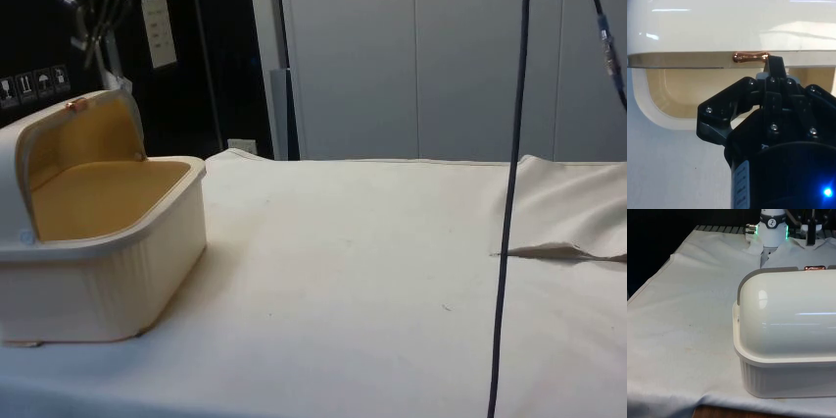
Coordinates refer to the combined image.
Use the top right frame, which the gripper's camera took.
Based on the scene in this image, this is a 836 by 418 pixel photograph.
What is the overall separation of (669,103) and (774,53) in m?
0.302

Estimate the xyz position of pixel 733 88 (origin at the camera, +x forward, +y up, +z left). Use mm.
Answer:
(176, 11, -2)

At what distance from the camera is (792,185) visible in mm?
105

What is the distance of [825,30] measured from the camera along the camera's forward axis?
0.305 metres

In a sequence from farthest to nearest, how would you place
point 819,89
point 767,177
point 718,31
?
point 718,31 > point 819,89 > point 767,177

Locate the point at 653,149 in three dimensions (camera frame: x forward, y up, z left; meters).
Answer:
(0.607, -0.103, 0.178)

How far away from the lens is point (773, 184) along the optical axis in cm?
10.7

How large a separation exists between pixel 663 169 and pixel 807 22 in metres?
0.463

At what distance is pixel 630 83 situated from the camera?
584 millimetres

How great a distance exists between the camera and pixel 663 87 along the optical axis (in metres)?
0.562

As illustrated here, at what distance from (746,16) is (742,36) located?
23 millimetres

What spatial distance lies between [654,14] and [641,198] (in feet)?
1.539

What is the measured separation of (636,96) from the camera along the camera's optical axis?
440 mm

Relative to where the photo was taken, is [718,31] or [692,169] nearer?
[718,31]

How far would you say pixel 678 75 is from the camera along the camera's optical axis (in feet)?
1.899

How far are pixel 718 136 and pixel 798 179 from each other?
6.3cm

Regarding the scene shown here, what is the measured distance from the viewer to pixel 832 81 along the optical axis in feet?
1.471

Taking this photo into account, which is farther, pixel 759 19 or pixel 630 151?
pixel 630 151

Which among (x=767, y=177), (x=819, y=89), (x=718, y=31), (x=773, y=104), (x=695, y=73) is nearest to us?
(x=767, y=177)

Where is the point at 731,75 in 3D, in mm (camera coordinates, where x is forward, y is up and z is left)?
(580, 64, 0)

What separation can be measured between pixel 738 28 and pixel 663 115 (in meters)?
0.213

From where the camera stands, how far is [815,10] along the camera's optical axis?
0.996ft
